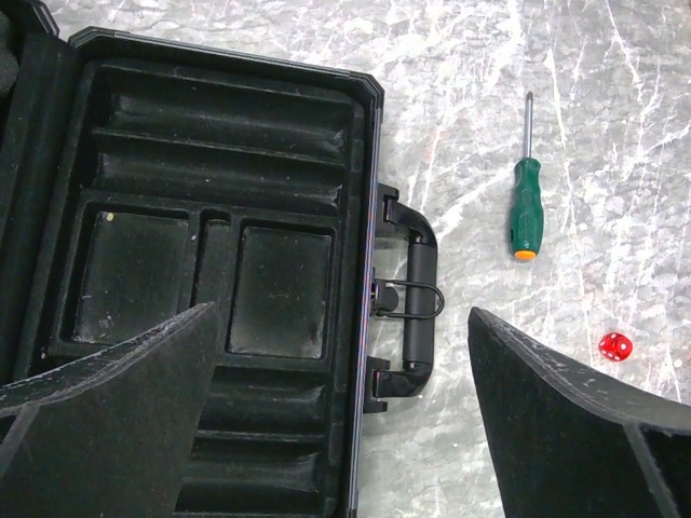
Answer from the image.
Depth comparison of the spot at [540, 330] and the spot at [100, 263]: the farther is the spot at [540, 330].
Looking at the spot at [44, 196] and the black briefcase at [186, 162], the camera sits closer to the spot at [44, 196].
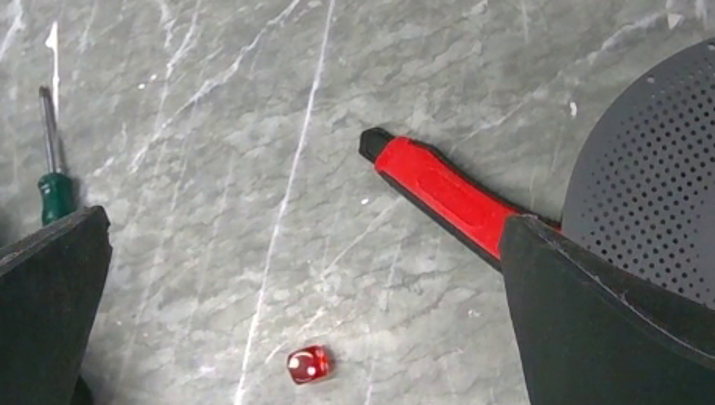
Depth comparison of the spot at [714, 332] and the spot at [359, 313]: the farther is the spot at [359, 313].
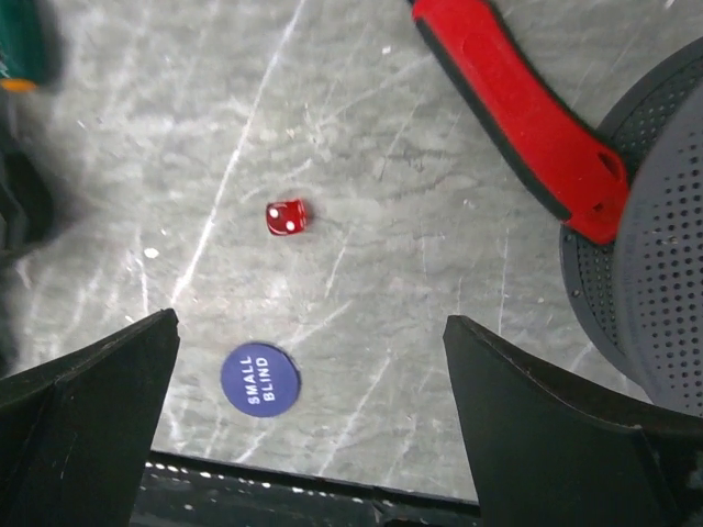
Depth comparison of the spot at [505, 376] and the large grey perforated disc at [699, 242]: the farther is the large grey perforated disc at [699, 242].
